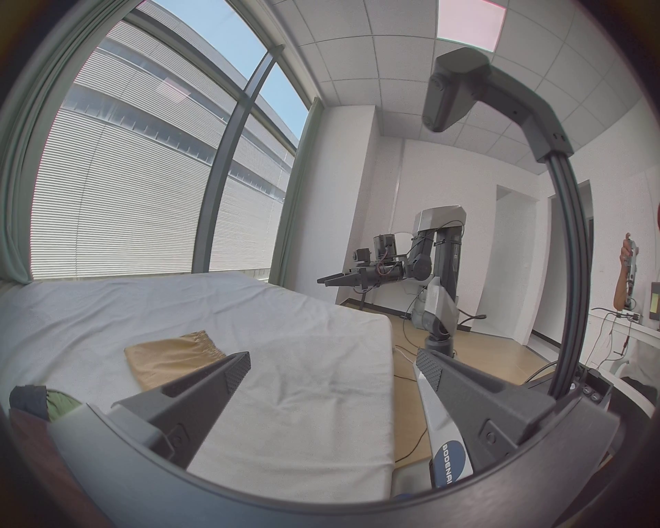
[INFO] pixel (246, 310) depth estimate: 32.8 in
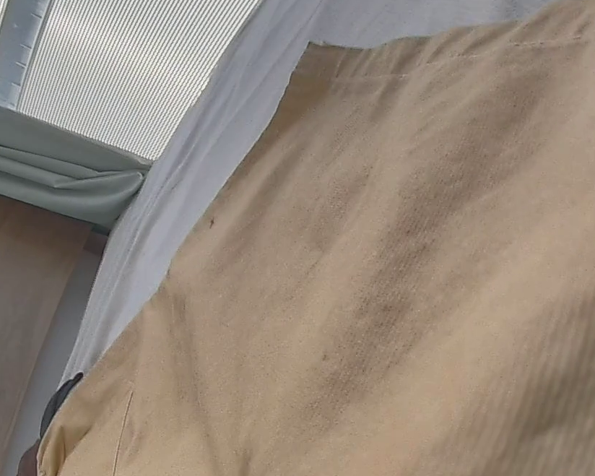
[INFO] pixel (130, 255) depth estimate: 24.8 in
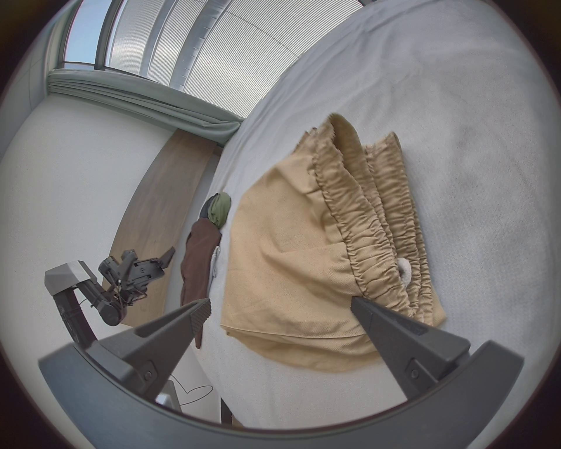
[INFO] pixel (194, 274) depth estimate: 16.5 in
